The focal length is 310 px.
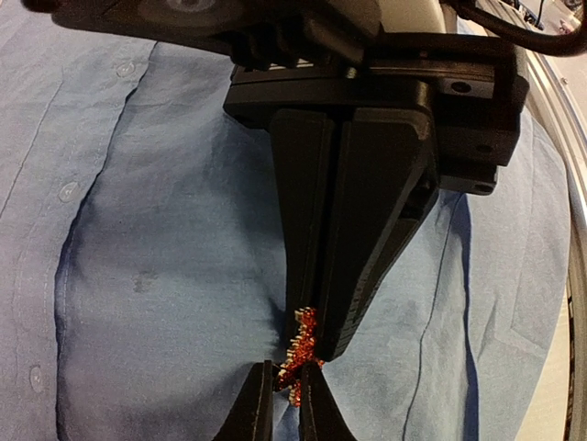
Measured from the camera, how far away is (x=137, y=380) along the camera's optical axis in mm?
104

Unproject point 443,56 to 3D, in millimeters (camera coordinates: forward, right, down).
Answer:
(72, 44, -44)

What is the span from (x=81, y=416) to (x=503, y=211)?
0.24 metres

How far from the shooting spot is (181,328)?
11.5 centimetres

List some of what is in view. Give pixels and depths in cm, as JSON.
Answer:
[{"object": "brooch", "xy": [299, 355], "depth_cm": 9.3}]

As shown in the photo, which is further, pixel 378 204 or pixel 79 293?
pixel 79 293

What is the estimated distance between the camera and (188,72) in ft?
0.56

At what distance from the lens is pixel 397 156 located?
75 mm

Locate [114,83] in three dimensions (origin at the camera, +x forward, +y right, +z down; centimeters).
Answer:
(16.0, -10.4, -8.1)

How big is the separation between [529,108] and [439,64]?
0.25 meters

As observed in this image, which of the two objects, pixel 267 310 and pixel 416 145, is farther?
pixel 267 310

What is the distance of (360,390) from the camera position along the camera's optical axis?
4.40 inches

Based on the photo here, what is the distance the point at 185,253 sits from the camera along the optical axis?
128 mm

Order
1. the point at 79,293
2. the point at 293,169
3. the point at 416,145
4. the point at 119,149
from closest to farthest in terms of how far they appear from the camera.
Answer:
the point at 416,145 → the point at 293,169 → the point at 79,293 → the point at 119,149

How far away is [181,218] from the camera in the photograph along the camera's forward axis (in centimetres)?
13.4

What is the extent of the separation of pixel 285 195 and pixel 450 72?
0.06 metres

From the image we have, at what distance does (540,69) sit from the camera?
0.25 m
